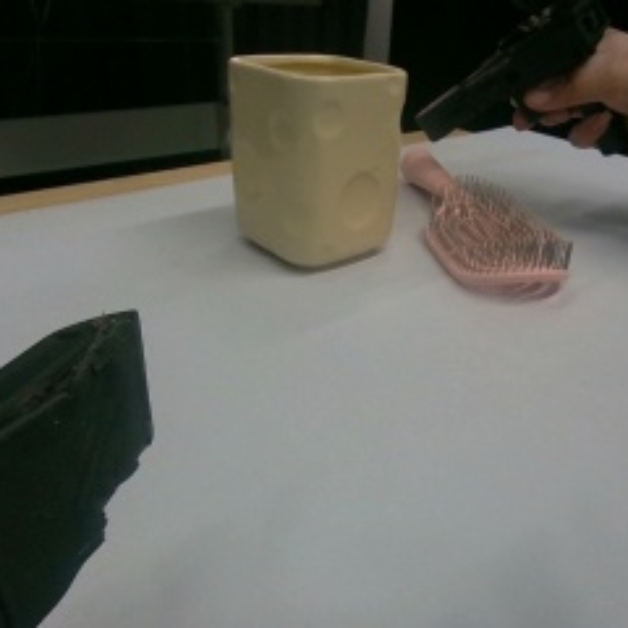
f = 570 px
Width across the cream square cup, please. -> roughly 9.8cm
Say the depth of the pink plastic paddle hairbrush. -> roughly 35.4cm
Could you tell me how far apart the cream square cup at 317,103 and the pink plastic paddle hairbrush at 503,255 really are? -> roughly 14.6cm
